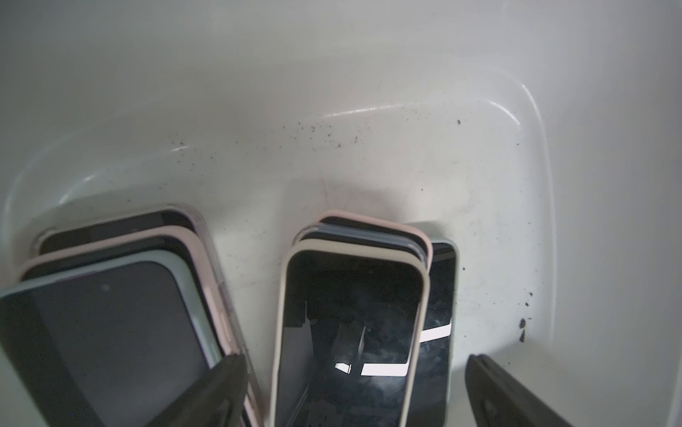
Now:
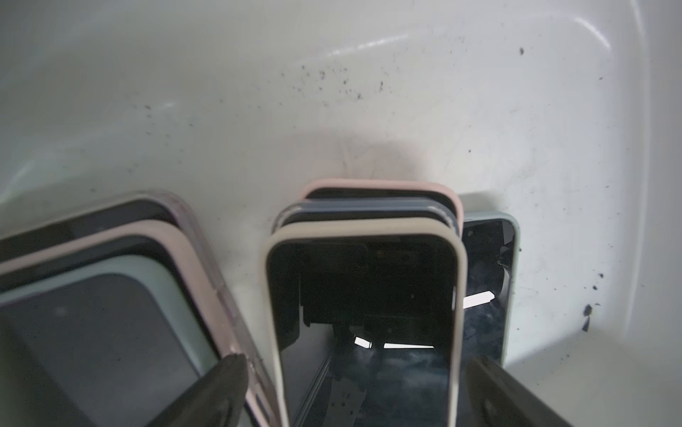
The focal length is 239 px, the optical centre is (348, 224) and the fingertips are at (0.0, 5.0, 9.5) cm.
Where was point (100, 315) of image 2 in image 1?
[133, 292]
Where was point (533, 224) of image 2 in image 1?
[473, 249]
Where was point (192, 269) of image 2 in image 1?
[203, 266]
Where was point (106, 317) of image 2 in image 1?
[138, 294]
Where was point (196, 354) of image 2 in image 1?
[201, 331]
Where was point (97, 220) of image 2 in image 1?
[133, 223]
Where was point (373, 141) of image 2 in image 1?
[348, 178]
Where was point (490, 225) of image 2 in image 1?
[437, 247]
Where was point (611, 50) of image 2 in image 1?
[521, 126]
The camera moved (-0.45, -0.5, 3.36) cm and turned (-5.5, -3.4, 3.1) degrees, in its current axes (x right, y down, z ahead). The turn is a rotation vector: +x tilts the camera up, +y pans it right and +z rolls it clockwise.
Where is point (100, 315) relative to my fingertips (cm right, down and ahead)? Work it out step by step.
Same point in image 1: (133, 292)
Lens distortion: small
Corrected for the turn = (133, 292) rotated by (5.5, 3.4, -3.1) degrees = (165, 275)
Disparity in x = 165 - 100 = 65 px
Pixels from centre = 165 - 348 = -183 px
Depth = (focal length × move right - pixels from centre × move ahead) / disparity = (239 × (-0.45) - (-183) × 3.36) / 65 = (-107.55 - (-614.88)) / 65 = 507.33 / 65 = 7.8 cm
Right of the camera ≈ -8.2 cm
Down from the camera ≈ 2.7 cm
From the fingertips = (right, down, depth) - fingertips = (-8.2, 2.7, 7.8) - (0.0, 5.0, 9.5) = (-8.2, -2.3, -1.7) cm
Is that point where the fingertips would close? no
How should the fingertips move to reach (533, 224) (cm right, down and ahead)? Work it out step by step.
Same point in image 1: (473, 249)
Lens distortion: small
Corrected for the turn = (473, 249) rotated by (5.5, 3.4, -3.1) degrees = (492, 219)
Disparity in x = 492 - 533 = -41 px
Pixels from centre = 492 - 348 = 144 px
Depth = (focal length × move right - pixels from centre × move ahead) / disparity = (239 × (-0.45) - 144 × 3.36) / (-41) = (-107.55 - 483.84) / (-41) = -591.39 / (-41) = 14.4 cm
Right of the camera = (x - centre x) × depth / focal length = (533 - 348) × 14.4 / 239 = 11.1 cm
Down from the camera = (y - centre y) × depth / focal length = (224 - 224) × 14.4 / 239 = 0.0 cm
From the fingertips = (right, down, depth) - fingertips = (11.1, 0.0, 14.4) - (0.0, 5.0, 9.5) = (11.1, -5.0, 4.9) cm
Is that point where the fingertips would close? no
